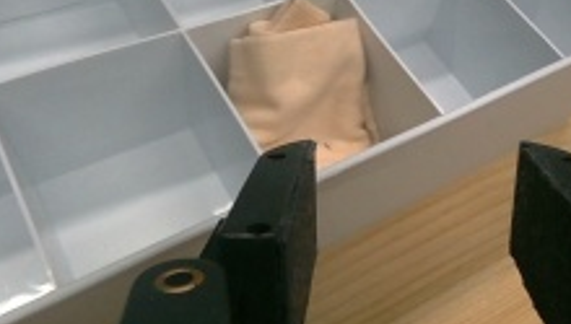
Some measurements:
<question>How far does the folded beige cloth at pixel (302, 81) lie from the point of view of this shot (centimetres)? Just the number.</question>
<answer>19.3</answer>
<question>Where along the depth axis is the spot at pixel (37, 167), counting from the camera (centimetres)? Just the number.</question>
<answer>20.9</answer>
<question>how far away is the spot at pixel (136, 45) from the camera in this shot
(in centimetres) Just the number.</question>
<answer>18.6</answer>
<question>depth check: the spot at pixel (175, 1) vs the spot at pixel (328, 84), which is farther</question>
<answer>spot at pixel (175, 1)</answer>
<question>distance from the folded beige cloth at pixel (302, 81) to the spot at pixel (136, 45) (centimetres)? Just the number.</question>
<answer>5.4</answer>
<question>Range to the spot at pixel (164, 11) (centimetres)? Just the number.</question>
<answer>20.1</answer>
<question>For this image, determine the depth of the spot at pixel (354, 34). (in centimetres) Just the number.</question>
<answer>20.0</answer>
